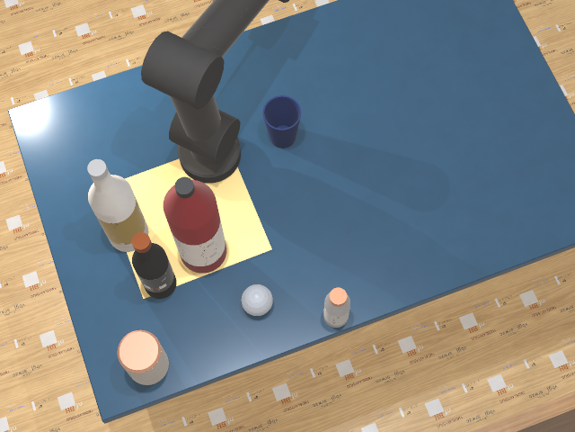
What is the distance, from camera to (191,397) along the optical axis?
242.8 centimetres

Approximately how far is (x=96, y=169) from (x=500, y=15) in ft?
3.04

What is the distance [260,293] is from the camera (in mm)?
1732

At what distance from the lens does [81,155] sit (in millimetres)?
1897

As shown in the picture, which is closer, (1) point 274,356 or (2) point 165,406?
(1) point 274,356

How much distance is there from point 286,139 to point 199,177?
0.587 ft

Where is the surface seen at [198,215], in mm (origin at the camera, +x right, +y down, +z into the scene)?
(-145, -1, 1573)

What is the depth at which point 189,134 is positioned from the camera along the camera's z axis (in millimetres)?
1733

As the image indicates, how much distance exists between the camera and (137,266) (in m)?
1.65

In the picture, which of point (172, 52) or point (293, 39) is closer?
point (172, 52)

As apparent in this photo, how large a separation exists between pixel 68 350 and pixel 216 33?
1.20 meters

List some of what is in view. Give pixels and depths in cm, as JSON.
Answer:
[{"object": "bottle", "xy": [115, 206], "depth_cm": 163.6}]

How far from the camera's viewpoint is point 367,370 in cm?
244.5

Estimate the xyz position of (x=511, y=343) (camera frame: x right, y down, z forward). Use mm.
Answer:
(568, 322, 2464)

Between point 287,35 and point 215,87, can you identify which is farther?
point 287,35

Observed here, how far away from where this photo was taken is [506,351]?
2457mm

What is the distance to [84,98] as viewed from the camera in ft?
6.37

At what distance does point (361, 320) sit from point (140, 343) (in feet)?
1.32
